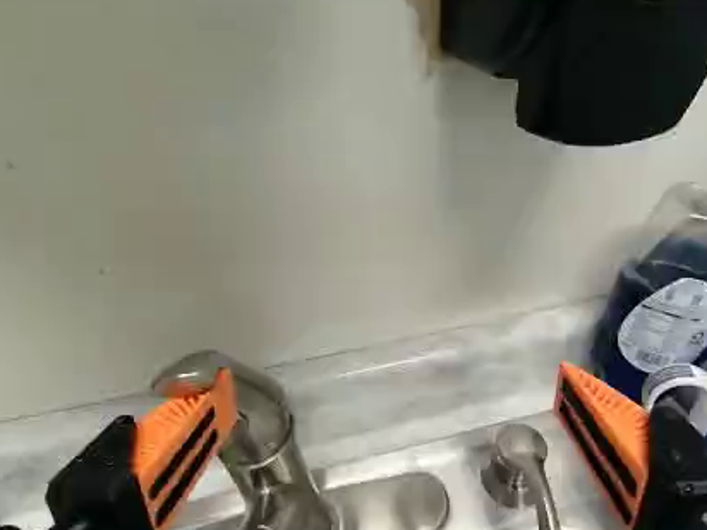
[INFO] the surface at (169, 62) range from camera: 22.4 cm
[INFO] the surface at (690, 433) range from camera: 11.0 cm
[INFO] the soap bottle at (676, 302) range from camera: 29.8 cm
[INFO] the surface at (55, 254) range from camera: 27.4 cm
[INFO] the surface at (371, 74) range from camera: 24.3 cm
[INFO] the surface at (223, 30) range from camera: 21.9 cm
